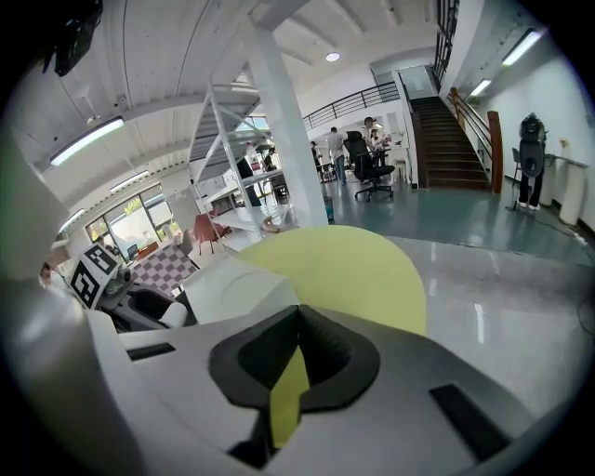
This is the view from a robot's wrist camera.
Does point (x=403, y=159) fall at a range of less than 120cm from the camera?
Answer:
no
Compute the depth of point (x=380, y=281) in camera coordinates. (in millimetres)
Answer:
238mm
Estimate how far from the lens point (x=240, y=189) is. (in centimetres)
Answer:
105.5cm
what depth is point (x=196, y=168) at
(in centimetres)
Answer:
406.4cm
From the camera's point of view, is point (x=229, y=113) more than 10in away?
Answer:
yes
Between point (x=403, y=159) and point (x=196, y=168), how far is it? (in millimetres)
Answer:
6059mm
